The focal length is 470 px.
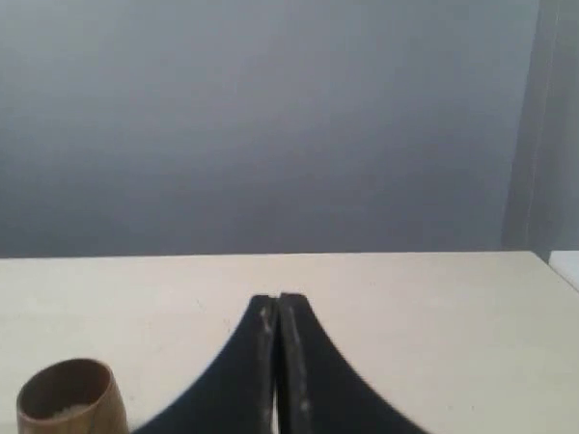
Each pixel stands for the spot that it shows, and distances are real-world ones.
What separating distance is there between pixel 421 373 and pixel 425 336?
0.065 meters

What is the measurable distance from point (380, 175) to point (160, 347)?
580 mm

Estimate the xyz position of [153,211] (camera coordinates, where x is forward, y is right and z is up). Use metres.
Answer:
(0.953, -0.273, 0.011)

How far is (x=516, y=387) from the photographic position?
46.3cm

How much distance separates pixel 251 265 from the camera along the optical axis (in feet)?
2.296

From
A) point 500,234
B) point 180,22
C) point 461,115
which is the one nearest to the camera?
point 180,22

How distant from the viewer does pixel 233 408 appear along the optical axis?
0.230ft

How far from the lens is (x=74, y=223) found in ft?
3.135

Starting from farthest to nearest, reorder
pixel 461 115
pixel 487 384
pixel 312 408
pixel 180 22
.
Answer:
pixel 461 115
pixel 180 22
pixel 487 384
pixel 312 408

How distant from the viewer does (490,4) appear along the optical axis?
831 mm

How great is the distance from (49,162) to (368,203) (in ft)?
2.059

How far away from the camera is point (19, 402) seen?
0.344 m

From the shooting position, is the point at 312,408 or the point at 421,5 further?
the point at 421,5

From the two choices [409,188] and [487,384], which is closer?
[487,384]

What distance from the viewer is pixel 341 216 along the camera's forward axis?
3.207 feet

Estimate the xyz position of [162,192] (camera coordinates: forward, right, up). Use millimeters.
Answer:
(939, -252, 49)

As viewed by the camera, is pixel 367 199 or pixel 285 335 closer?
pixel 285 335

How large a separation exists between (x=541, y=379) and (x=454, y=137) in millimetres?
560

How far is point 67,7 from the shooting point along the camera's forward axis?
0.805 metres

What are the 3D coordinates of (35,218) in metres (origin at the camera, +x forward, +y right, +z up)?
(0.951, -0.508, -0.003)

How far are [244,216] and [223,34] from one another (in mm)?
351

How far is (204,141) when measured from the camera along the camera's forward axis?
2.970 feet

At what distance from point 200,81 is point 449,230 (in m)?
0.585
